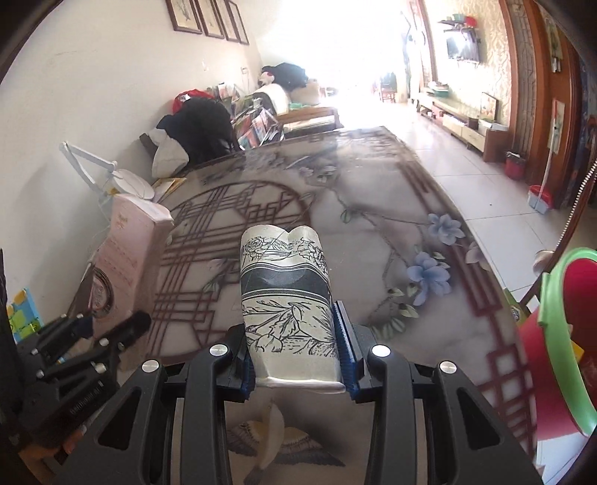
lens-to-crushed paper cup at pixel <287, 287> distance ... 0.10 metres
lens-to-point <290, 193> distance ... 0.42 metres
lens-to-point <368, 229> distance ... 0.31 metres
lens-to-point <208, 384> distance ... 0.06 metres
lens-to-point <481, 153> distance ... 1.78 metres
lens-to-point <371, 62> distance ... 3.27 metres
distance from camera to point <206, 147> ... 0.80 metres
